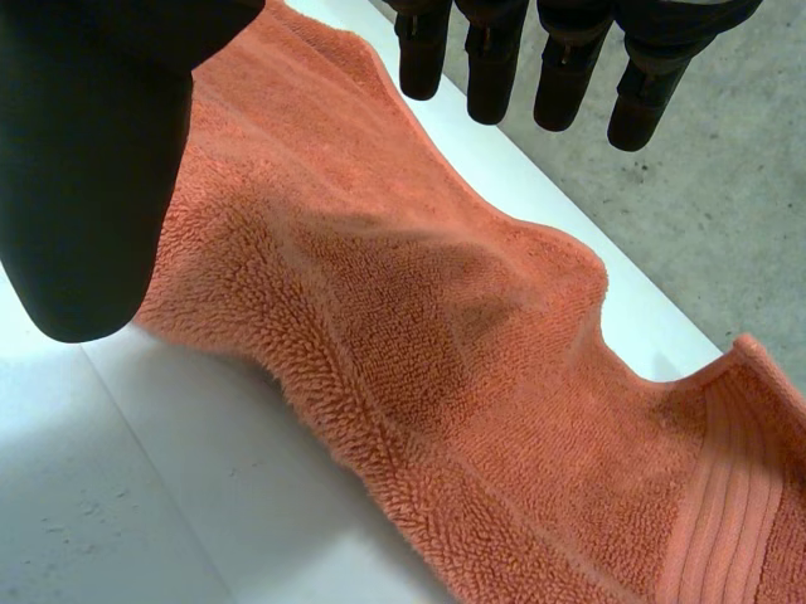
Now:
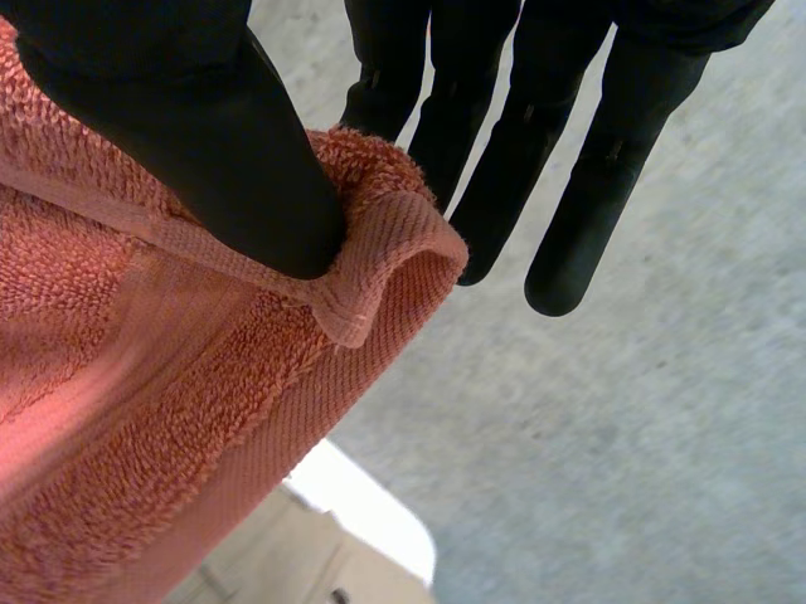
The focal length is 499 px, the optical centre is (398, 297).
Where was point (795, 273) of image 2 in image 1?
out of view
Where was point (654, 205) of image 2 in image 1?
out of view
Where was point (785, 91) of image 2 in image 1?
out of view
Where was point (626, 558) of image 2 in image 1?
out of view
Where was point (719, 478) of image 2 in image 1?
out of view
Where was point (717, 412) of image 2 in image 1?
out of view
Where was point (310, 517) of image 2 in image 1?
out of view
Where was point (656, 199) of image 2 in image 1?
out of view
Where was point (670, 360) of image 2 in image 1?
out of view
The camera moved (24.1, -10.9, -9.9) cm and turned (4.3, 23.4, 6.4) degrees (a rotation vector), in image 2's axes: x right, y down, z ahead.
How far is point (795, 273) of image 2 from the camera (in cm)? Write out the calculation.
Match in image 1: out of view, so can't triangulate
Depth ≈ 54.4 cm
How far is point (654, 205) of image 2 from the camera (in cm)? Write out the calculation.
Match in image 1: out of view, so can't triangulate
Depth ≈ 55.1 cm
